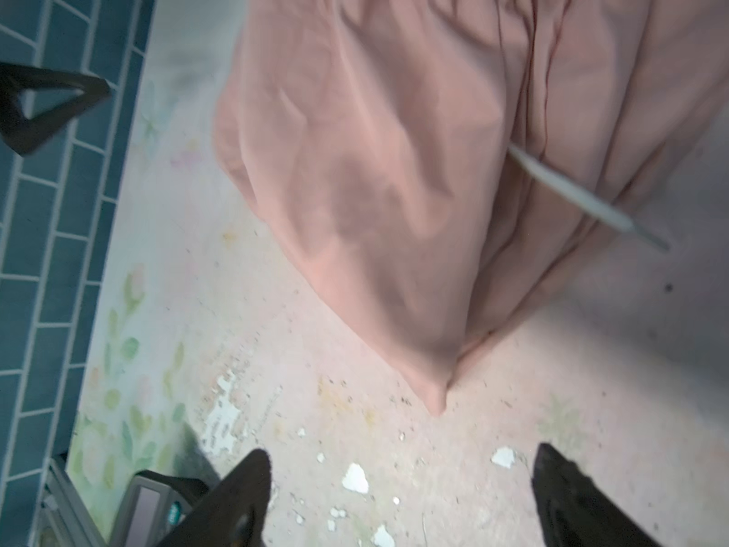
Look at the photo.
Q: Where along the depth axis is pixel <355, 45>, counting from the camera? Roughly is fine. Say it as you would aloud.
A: Seventeen centimetres
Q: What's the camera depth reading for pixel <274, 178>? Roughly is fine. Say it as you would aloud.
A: Nineteen centimetres
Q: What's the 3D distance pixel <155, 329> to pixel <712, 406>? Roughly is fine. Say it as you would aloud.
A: Forty-seven centimetres
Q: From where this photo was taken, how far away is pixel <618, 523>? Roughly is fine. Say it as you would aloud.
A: Six centimetres
